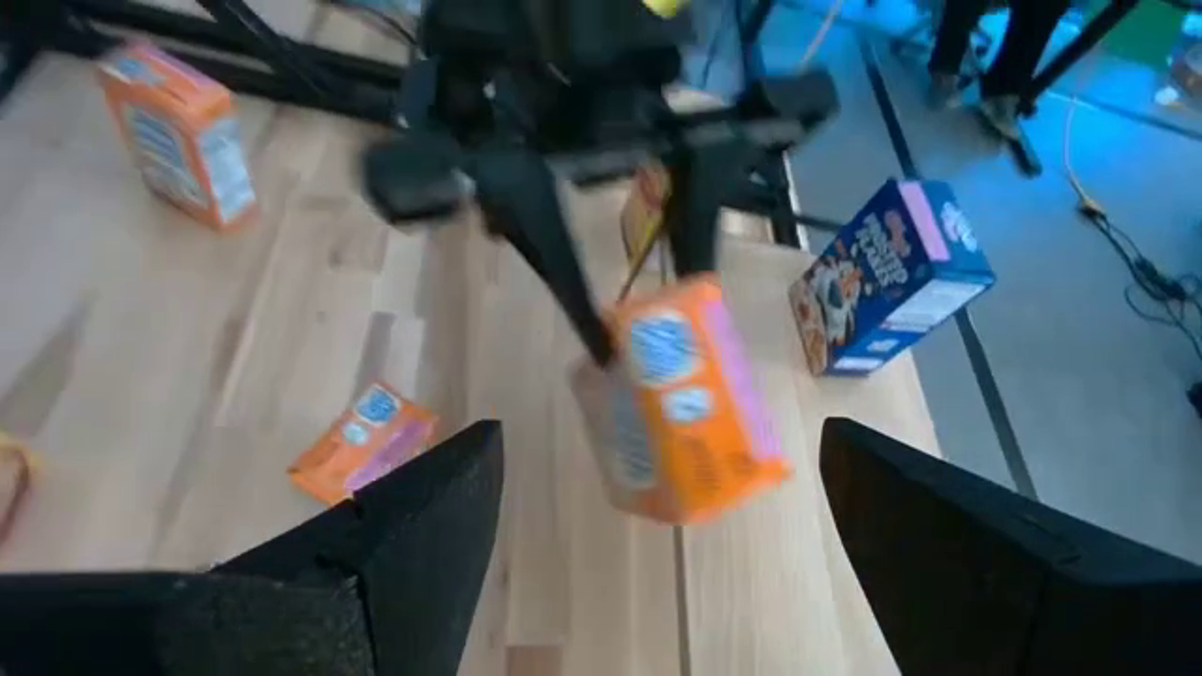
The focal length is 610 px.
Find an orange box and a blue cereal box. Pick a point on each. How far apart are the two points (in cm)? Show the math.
Orange box: at (169, 102), depth ≈ 40.6 cm
Blue cereal box: at (898, 271), depth ≈ 34.4 cm
Offset in the image plane ≈ 47.7 cm
Depth offset = 40.6 - 34.4 = 6.2 cm
Total distance = sqrt(offset in the image plane^2 + depth offset^2) = sqrt(47.7^2 + 6.2^2) = 48.1 cm
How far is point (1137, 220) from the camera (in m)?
2.82
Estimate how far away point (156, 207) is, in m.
0.49
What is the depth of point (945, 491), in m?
0.07
